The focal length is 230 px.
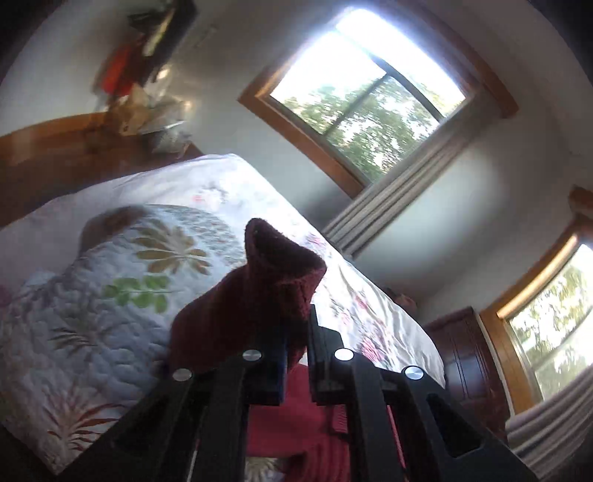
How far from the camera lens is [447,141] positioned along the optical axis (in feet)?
5.089

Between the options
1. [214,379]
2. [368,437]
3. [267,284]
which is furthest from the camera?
[267,284]

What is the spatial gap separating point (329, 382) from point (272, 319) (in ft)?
0.149

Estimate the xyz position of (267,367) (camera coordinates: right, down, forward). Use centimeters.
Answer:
(-1.0, 4.2, 7.5)

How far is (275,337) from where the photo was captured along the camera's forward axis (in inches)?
3.63

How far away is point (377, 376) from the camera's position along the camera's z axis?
0.065 m

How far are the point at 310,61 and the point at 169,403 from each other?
2.612m

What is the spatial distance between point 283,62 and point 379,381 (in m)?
2.579

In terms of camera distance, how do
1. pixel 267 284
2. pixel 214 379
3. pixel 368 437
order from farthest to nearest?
pixel 267 284 → pixel 214 379 → pixel 368 437

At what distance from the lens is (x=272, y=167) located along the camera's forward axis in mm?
2304

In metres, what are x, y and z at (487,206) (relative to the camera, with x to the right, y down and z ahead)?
(2.067, -0.498, 1.750)

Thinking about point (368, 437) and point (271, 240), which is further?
point (271, 240)

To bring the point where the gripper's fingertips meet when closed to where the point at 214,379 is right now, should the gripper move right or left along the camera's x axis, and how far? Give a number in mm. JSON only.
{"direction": "left", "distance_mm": 26}

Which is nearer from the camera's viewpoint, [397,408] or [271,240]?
[397,408]

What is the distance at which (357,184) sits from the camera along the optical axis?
7.279 ft

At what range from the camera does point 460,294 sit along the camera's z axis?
82.70 inches

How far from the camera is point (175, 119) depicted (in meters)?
1.756

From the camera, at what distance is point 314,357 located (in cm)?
8.1

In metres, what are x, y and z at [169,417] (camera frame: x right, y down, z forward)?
(-0.035, 0.046, 0.044)

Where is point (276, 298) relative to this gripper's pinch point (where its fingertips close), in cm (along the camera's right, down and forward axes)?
(-0.8, -1.4, -2.9)

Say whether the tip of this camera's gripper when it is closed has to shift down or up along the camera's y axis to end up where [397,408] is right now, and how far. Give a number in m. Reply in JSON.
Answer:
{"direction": "down", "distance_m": 0.021}

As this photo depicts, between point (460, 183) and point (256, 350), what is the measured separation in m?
2.444

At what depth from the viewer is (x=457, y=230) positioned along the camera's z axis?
1.998 m

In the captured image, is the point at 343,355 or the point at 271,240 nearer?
the point at 343,355

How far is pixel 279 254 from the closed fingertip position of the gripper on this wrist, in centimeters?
4.1

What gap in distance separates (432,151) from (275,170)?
160.1 centimetres
